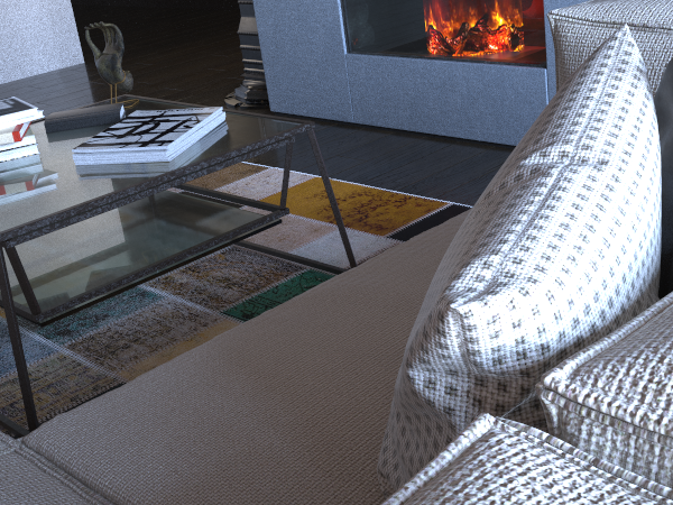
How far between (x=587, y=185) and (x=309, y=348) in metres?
0.55

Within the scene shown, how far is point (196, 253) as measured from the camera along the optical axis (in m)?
2.11

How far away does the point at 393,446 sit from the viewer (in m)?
0.89

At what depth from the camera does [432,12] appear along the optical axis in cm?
326

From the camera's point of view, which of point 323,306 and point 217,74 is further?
point 217,74

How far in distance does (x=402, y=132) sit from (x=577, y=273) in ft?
9.53

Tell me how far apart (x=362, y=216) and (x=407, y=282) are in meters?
1.40

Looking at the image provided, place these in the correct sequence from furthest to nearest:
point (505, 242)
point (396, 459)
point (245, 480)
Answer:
point (245, 480) > point (396, 459) > point (505, 242)

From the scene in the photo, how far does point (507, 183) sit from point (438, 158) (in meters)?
2.42

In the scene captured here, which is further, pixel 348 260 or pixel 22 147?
pixel 348 260

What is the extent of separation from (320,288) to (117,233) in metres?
1.01

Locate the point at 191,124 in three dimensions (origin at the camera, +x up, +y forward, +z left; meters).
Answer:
(0.28, 2.19, 0.32)

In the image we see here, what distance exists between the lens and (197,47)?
19.0 feet

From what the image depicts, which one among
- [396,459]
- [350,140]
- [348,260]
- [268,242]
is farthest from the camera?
[350,140]

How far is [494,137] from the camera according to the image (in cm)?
323

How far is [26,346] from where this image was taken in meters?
2.27

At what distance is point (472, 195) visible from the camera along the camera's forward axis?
9.30 ft

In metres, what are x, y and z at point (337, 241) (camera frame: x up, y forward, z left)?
(0.03, 2.61, 0.00)

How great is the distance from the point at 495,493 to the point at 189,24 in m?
6.51

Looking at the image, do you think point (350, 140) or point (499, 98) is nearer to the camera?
point (499, 98)

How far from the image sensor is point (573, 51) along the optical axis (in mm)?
1727

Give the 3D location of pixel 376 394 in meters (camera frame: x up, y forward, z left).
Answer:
(-0.16, 1.09, -0.04)

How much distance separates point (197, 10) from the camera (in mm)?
7275
